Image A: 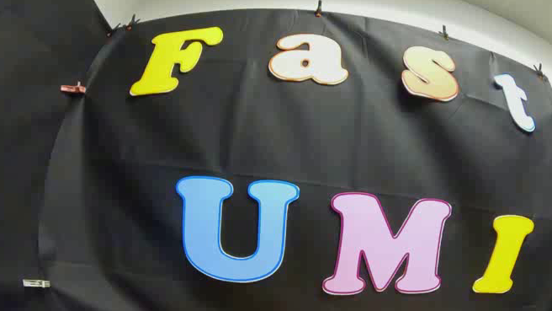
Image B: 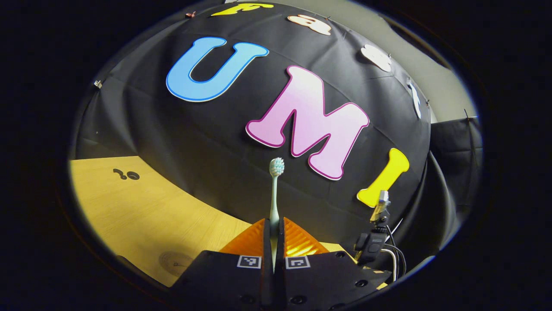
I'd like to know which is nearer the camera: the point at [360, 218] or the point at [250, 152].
The closer one is the point at [250, 152].
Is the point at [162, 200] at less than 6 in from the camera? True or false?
false
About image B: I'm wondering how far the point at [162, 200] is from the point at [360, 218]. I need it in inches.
approx 31.5 in
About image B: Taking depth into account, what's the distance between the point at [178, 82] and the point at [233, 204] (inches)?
Estimated: 20.5 in.
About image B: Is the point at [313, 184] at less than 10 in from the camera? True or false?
false
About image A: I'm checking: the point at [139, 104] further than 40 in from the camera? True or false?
false
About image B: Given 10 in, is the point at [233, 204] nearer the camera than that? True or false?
false
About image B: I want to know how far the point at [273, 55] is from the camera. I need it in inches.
About 13.1 in.
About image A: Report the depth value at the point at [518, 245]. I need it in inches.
Around 22.1 in.
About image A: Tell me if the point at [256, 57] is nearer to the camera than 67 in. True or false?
true
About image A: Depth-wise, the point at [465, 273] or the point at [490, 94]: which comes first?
The point at [465, 273], by the look of it.
